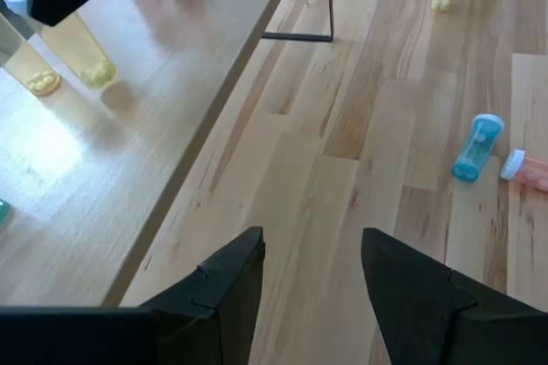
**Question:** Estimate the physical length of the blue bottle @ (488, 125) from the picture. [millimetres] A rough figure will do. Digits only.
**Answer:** 65

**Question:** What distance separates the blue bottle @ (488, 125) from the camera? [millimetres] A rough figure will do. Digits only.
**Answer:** 296

